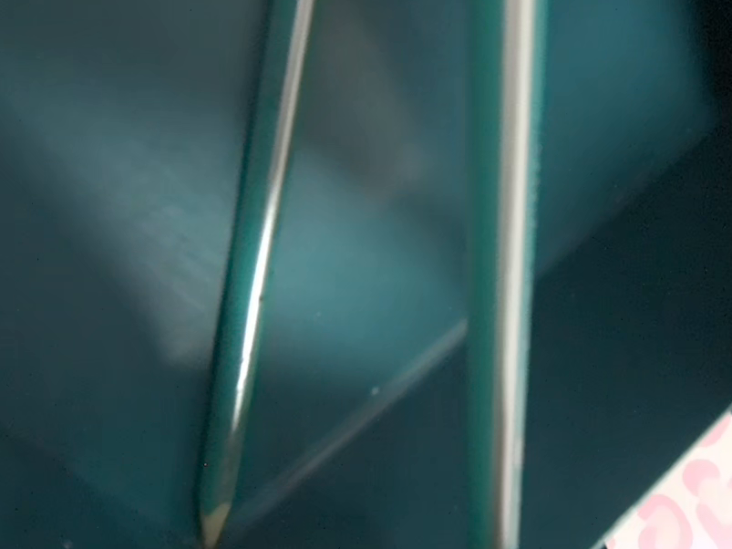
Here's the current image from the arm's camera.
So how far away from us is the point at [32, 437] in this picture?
~4.6 in
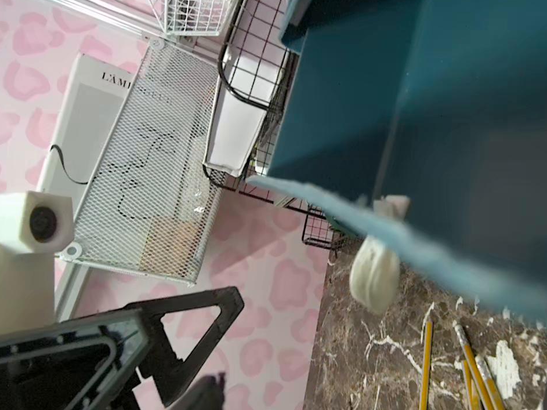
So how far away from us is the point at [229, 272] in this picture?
~30.4 in
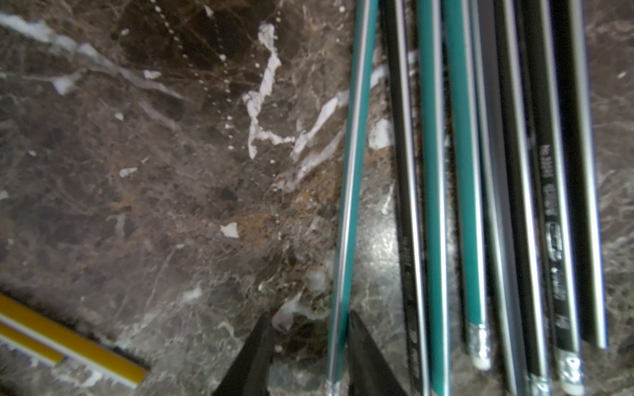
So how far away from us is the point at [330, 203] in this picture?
~3.5 in
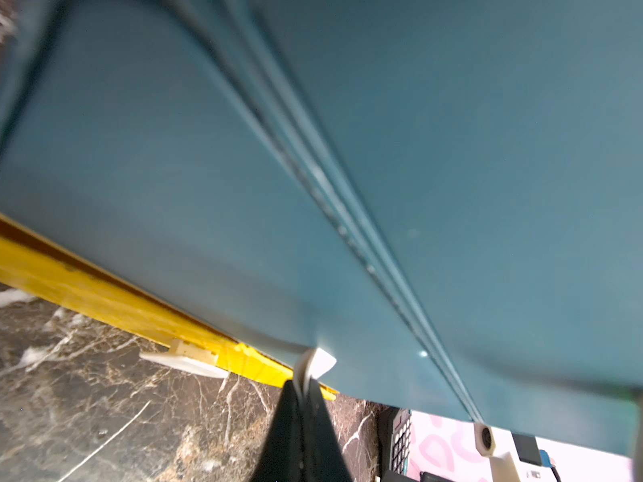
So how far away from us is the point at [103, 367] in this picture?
~5.0 in
